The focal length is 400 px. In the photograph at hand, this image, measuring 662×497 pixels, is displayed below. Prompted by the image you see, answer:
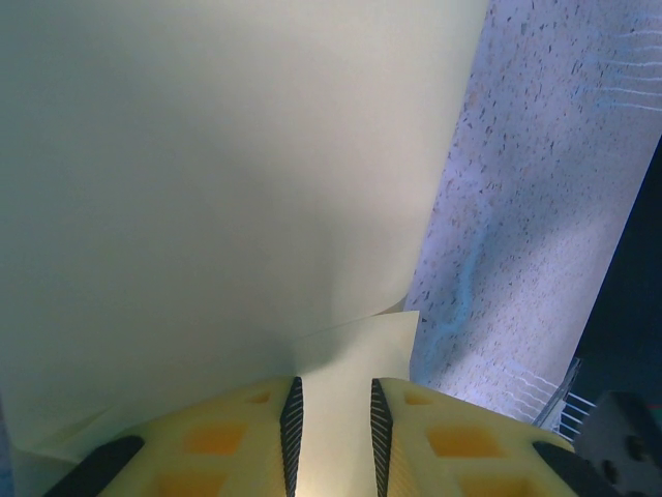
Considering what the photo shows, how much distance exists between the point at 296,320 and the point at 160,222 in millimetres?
39

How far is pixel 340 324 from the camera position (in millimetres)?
100

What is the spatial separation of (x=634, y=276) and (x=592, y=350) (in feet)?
0.413

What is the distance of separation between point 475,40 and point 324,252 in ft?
0.229

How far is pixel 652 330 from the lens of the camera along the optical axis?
542 mm

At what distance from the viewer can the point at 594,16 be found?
0.164 metres

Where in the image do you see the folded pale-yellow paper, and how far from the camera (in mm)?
(206, 177), 61 mm

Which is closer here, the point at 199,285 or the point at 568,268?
the point at 199,285

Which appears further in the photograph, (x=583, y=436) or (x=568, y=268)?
(x=568, y=268)

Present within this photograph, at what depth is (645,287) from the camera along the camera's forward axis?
0.542 m

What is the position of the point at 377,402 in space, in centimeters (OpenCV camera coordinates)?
(1.0, 3.3, 8.5)

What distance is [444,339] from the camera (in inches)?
6.29

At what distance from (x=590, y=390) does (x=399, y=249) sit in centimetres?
65.5

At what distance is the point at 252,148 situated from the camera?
0.213 ft

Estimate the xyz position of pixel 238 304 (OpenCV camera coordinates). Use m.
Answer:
(-0.017, 0.010, 0.074)

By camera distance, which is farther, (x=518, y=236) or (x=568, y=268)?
(x=568, y=268)

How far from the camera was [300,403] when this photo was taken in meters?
0.091

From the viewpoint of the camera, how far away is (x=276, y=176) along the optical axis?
7.0 centimetres
